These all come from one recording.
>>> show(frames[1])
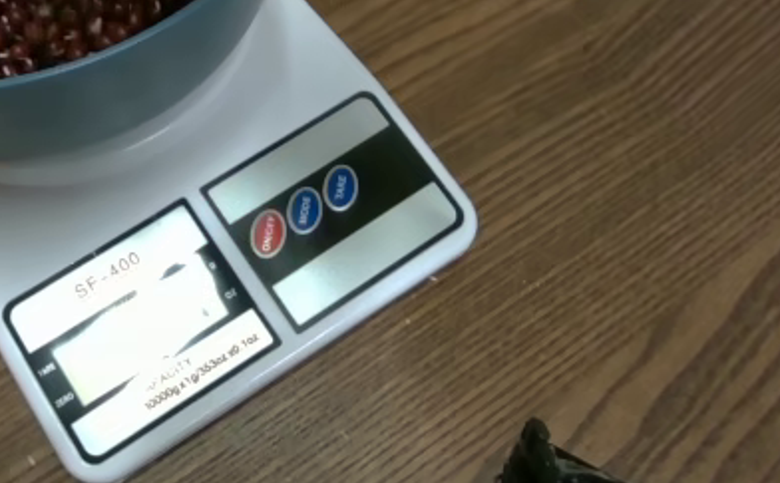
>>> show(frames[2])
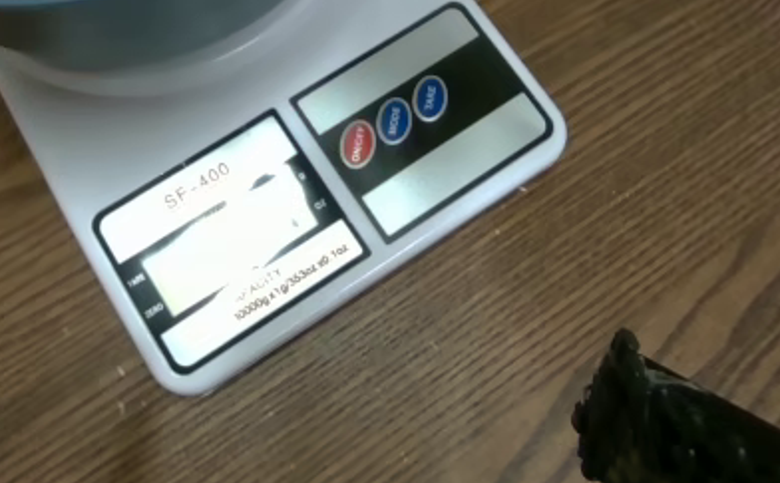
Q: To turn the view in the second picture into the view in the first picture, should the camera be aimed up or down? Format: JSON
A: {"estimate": "up"}
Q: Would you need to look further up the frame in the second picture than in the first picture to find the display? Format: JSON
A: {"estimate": "yes"}
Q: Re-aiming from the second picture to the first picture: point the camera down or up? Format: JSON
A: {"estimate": "up"}
